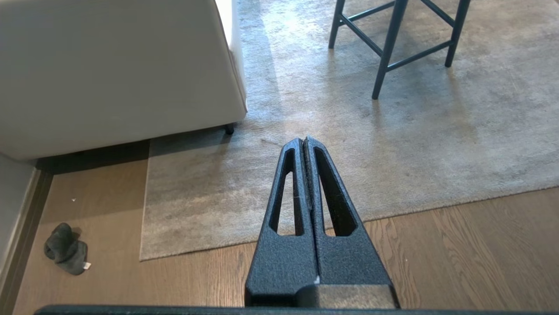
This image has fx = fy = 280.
**Question:** Can you tell how far the cloth near 65,250 is from the camera in inches? A rough figure will do. Reply in plain English.
**Answer:** Looking through the camera, the cloth near 65,250 is about 37 inches away.

**Question:** How far is the surface at 320,29 to the cloth near 65,250 in inches? A rough figure will do. Reply in plain English.
**Answer:** The cloth near 65,250 lies at a distance from the surface at 320,29 of about 56 inches.

**Question:** which is nearer, the surface at 477,106 or the surface at 320,29
Reply in plain English.
**Answer:** Of the surface at 477,106 and the surface at 320,29, the camera is closer to the surface at 477,106.

